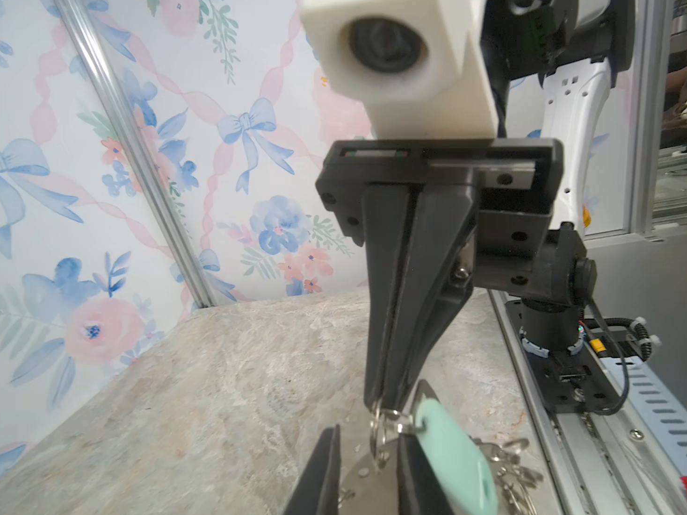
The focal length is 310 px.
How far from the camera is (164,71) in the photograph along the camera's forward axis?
0.691m

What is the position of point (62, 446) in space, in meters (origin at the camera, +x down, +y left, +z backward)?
(0.265, 0.417, -0.504)

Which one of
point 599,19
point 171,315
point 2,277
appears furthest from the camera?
point 171,315

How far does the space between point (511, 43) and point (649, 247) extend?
20.87 inches

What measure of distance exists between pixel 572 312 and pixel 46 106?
0.922 m

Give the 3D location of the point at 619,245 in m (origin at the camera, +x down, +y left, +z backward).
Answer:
(-0.021, -0.504, -0.532)

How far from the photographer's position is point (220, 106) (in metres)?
0.687

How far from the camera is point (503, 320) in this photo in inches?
17.59

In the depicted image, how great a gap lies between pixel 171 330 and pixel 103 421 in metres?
0.247

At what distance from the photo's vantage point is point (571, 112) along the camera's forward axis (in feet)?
1.110

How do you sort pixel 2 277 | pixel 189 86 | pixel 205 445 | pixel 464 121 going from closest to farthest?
pixel 464 121
pixel 205 445
pixel 2 277
pixel 189 86

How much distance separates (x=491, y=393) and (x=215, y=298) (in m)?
0.747

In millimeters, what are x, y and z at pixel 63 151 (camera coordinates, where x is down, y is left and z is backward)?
(-190, 529, -648)

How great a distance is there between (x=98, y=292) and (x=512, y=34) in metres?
0.782

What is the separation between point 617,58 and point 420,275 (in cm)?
41.6

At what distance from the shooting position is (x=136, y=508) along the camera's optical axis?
36.7 cm

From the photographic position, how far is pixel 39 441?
55.5 cm

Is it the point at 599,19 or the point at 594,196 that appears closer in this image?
the point at 599,19

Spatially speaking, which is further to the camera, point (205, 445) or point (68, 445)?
point (68, 445)

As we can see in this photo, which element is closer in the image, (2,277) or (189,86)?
(2,277)

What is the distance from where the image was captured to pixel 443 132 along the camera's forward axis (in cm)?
12.7

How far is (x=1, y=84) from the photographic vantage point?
1.898ft

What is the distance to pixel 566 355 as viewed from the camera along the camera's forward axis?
35.3cm
